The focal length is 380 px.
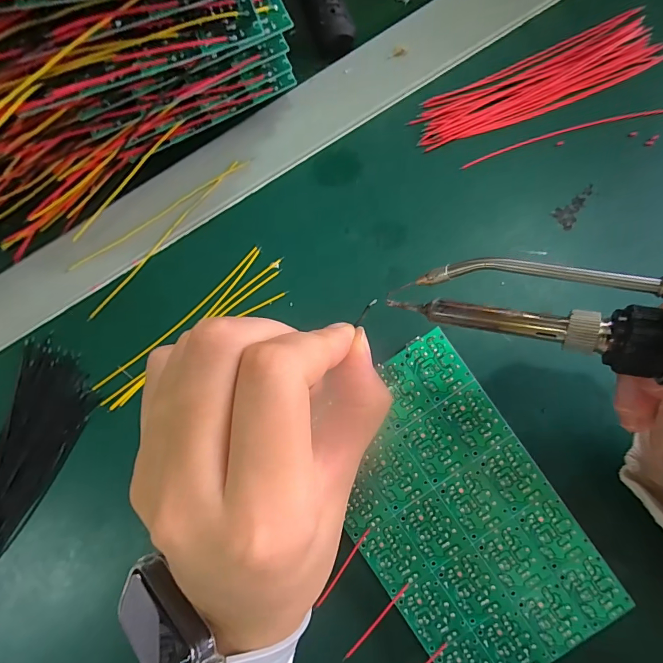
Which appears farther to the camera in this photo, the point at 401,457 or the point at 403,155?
the point at 403,155

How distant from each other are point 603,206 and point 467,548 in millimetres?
202

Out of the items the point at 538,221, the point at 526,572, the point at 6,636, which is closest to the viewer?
the point at 526,572

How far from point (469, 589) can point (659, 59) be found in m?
0.309

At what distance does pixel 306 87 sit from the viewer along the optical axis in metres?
0.242

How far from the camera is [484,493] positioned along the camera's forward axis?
0.188 m

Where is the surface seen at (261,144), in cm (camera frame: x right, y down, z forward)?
(-3.9, -11.0, 24.4)

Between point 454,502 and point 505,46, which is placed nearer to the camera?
point 454,502

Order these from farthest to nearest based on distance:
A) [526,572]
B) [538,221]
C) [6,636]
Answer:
1. [6,636]
2. [538,221]
3. [526,572]

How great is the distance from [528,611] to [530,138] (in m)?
0.258

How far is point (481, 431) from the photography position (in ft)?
0.629

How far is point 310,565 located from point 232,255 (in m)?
0.179

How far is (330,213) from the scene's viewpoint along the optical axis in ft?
0.766

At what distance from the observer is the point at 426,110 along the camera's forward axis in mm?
228

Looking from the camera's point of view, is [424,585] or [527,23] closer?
[424,585]

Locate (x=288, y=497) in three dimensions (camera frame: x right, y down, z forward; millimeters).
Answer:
(-10, 40, 90)

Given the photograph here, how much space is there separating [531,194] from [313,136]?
13.2cm

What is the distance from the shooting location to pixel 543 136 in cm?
21.8

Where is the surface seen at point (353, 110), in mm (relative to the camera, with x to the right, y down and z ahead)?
(15, -128, 236)

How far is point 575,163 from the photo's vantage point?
213 millimetres

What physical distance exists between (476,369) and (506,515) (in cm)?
7.9

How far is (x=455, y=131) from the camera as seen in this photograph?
8.75 inches

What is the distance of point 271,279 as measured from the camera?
23.3 centimetres
